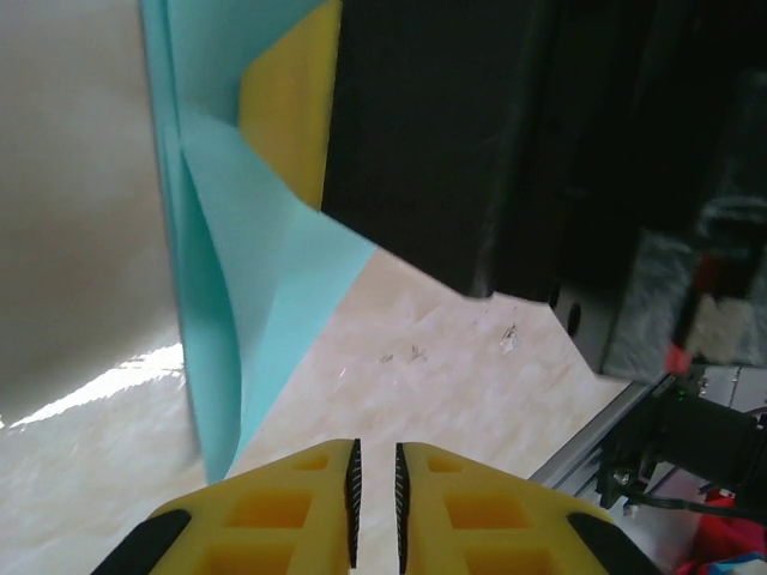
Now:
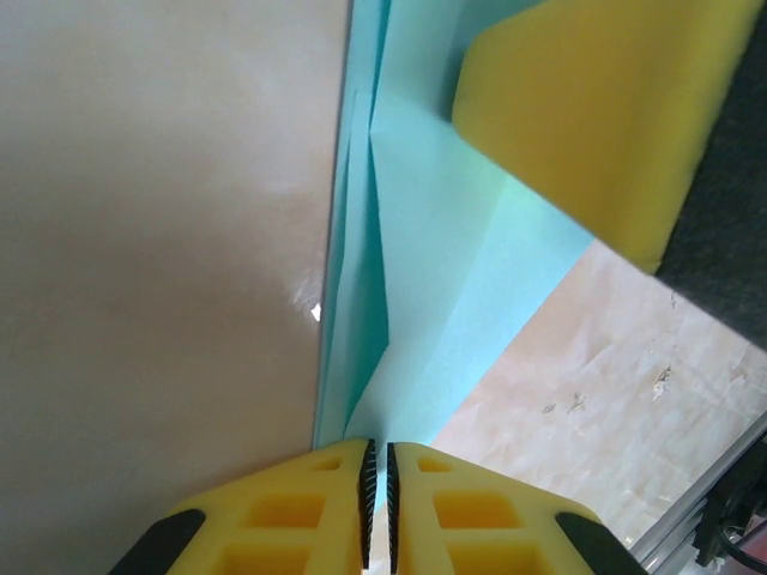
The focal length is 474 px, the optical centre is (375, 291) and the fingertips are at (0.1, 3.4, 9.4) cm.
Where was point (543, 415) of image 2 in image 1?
[382, 363]
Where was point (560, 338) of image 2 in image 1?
[383, 299]
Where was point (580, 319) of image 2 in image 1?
[401, 284]
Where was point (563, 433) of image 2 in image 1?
[409, 379]
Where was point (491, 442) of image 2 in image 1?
[333, 384]
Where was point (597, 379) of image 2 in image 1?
[433, 334]
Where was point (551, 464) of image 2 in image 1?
[402, 406]
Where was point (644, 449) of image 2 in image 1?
[506, 398]
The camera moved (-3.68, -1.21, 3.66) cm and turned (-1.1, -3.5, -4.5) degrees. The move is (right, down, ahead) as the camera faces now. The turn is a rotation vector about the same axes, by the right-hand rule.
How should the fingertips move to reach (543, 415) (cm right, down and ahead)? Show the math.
In image 1: (382, 363)
Lens distortion: small
Without the rotation = (382, 363) rotated by (1.1, 3.5, 4.5) degrees = (406, 355)
Shift in x = 406 − 543 = -137 px
Pixels from centre = 406 − 375 = 31 px
Depth = (focal length × move right − pixels from centre × move ahead) ÷ shift = (474 × (-3.68) − 31 × 3.66) ÷ (-137) = (-1744.32 − 113.46) ÷ (-137) = -1857.78 ÷ (-137) = 13.6 cm
Right of the camera = (x − centre x) × depth ÷ focal length = (543 − 375) × 13.6 ÷ 474 = 4.8 cm
Down from the camera = (y − centre y) × depth ÷ focal length = (415 − 291) × 13.6 ÷ 474 = 3.6 cm
From the fingertips = (right, down, depth) − fingertips = (4.8, 3.6, 13.6) − (0.1, 3.4, 9.4) = (4.7, 0.2, 4.2) cm
Between the fingers? no
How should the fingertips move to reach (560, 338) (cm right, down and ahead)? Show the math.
In image 1: (383, 299)
Lens distortion: small
Without the rotation = (383, 299) rotated by (1.1, 3.5, 4.5) degrees = (412, 292)
Shift in x = 412 − 560 = -148 px
Pixels from centre = 412 − 375 = 37 px
Depth = (focal length × move right − pixels from centre × move ahead) ÷ shift = (474 × (-3.68) − 37 × 3.66) ÷ (-148) = (-1744.32 − 135.42) ÷ (-148) = -1879.74 ÷ (-148) = 12.7 cm
Right of the camera = (x − centre x) × depth ÷ focal length = (560 − 375) × 12.7 ÷ 474 = 5.0 cm
Down from the camera = (y − centre y) × depth ÷ focal length = (338 − 291) × 12.7 ÷ 474 = 1.3 cm
From the fingertips = (right, down, depth) − fingertips = (5.0, 1.3, 12.7) − (0.1, 3.4, 9.4) = (4.9, -2.1, 3.3) cm
Between the fingers? no
